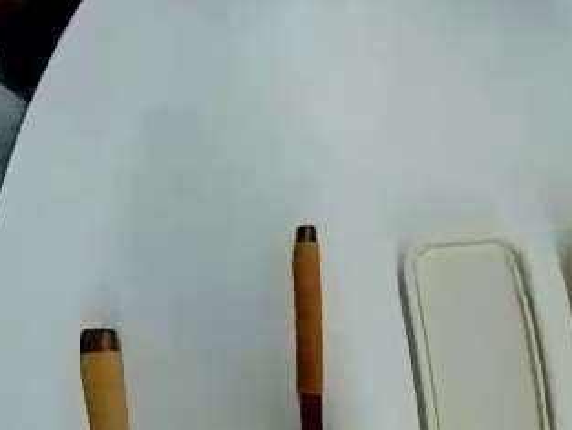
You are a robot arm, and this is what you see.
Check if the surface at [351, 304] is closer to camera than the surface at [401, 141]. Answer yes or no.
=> Yes
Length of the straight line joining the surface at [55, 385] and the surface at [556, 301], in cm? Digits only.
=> 20.8
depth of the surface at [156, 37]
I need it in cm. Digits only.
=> 21.5
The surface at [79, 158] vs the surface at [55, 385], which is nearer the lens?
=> surface at [55, 385]
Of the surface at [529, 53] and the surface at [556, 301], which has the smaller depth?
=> surface at [556, 301]
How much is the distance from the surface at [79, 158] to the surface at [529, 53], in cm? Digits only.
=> 28.6
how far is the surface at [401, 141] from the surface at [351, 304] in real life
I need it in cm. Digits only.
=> 8.1
